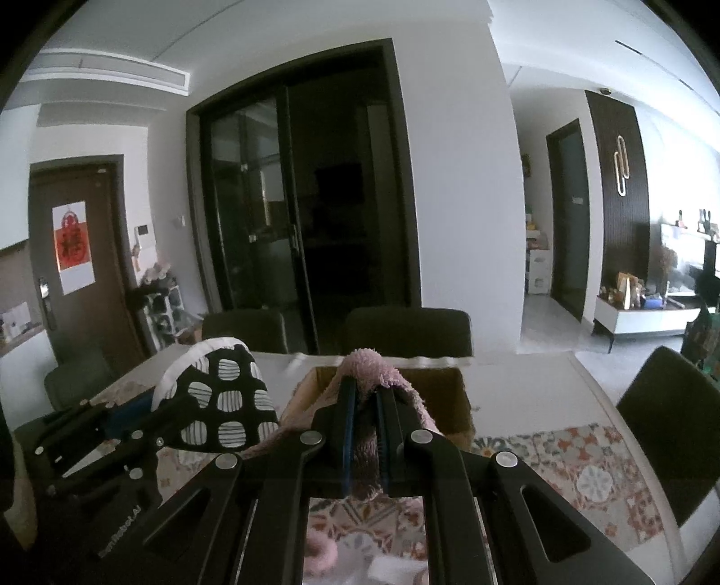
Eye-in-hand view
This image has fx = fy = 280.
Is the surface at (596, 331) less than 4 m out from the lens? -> Yes
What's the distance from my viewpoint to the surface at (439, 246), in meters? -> 1.397 m
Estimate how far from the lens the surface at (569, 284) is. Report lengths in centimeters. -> 258.9 cm
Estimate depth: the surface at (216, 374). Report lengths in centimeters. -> 15.9 cm
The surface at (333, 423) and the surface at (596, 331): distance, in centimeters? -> 286.5 cm
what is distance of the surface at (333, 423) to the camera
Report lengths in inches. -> 3.4 in
